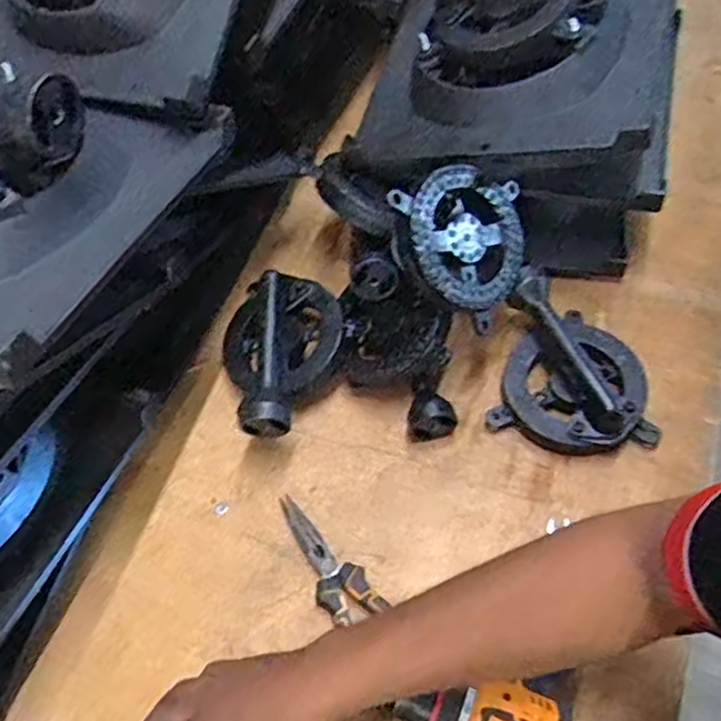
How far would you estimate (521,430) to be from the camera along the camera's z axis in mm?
665

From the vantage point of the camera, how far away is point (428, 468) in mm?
670

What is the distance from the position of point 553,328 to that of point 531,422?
9.3 cm

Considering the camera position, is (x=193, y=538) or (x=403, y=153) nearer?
(x=193, y=538)

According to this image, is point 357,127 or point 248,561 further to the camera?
point 357,127

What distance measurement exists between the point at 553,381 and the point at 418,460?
152 millimetres

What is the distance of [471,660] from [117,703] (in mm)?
332

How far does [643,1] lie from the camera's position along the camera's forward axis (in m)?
0.647

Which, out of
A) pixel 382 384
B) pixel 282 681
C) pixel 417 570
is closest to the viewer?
pixel 282 681

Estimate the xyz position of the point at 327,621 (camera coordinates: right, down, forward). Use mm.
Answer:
(-29, 226, 593)

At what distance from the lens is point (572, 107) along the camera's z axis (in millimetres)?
686

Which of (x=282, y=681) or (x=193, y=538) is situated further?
(x=193, y=538)

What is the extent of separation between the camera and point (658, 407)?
0.676 metres

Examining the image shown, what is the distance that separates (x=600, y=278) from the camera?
0.760 m

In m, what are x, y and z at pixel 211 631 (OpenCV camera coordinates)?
(-0.133, 0.242, 0.608)

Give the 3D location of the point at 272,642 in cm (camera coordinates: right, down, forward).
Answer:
(-7.7, 24.6, 59.4)

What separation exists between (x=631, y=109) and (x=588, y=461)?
34.9 centimetres

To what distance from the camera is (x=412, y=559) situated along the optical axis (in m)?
0.618

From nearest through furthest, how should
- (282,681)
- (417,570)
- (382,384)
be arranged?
(282,681), (417,570), (382,384)

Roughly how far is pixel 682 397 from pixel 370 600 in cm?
36.3

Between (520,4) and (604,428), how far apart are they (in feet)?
1.280

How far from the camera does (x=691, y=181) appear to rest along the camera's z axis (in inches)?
32.42

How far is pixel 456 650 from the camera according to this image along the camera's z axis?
42.9cm
